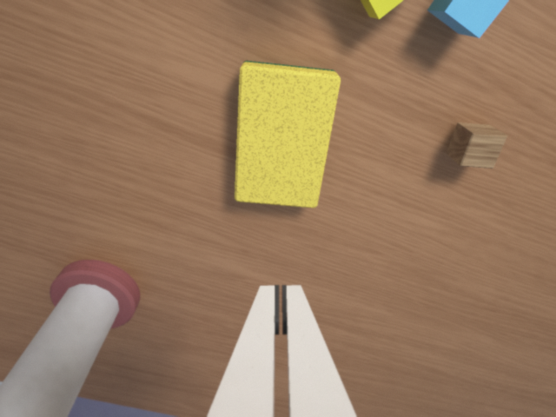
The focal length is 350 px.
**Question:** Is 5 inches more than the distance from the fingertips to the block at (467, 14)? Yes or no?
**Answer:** no

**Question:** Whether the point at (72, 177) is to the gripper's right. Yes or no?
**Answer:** no

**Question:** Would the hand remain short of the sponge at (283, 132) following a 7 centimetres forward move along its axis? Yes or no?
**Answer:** yes

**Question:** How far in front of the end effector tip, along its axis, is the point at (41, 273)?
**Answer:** 18.7 centimetres ahead.

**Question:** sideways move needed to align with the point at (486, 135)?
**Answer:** About 16.2 centimetres right.

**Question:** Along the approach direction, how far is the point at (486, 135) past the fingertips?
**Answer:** About 16.0 centimetres.

